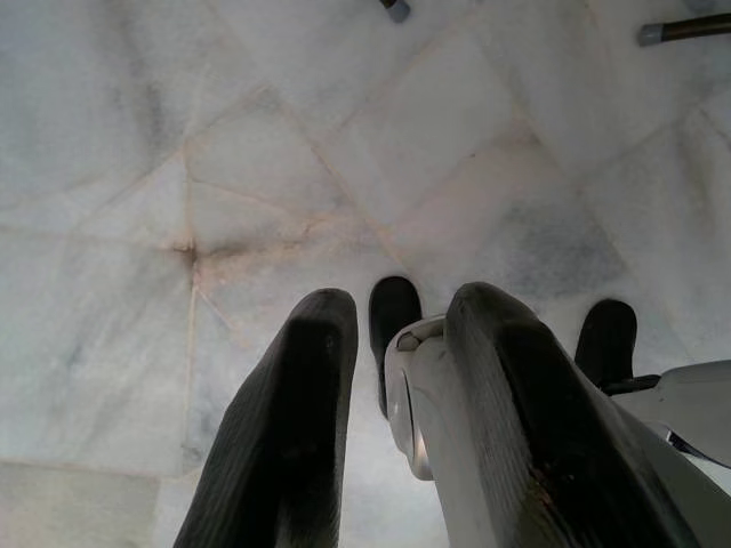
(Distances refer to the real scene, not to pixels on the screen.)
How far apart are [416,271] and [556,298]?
0.201 m

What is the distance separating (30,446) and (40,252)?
0.279 m

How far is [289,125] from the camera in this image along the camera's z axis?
2.094ft

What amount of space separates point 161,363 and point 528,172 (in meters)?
0.580

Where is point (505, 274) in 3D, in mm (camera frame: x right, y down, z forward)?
(190, -4, 645)

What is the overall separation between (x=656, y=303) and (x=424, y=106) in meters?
0.427

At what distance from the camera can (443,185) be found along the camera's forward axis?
25.21 inches

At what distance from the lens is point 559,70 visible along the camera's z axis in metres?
0.634

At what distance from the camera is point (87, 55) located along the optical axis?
639mm

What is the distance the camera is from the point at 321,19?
2.077ft

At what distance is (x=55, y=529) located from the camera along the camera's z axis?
2.192 ft

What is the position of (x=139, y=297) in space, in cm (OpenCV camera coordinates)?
(-32.3, 2.8, 64.8)

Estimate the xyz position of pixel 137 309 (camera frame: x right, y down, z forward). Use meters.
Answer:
(-0.326, 0.045, 0.649)

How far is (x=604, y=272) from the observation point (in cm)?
64.6

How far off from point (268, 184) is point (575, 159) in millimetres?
427

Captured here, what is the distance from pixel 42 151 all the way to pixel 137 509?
528 mm

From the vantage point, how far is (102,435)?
2.160 feet

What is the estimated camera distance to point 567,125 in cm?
63.7
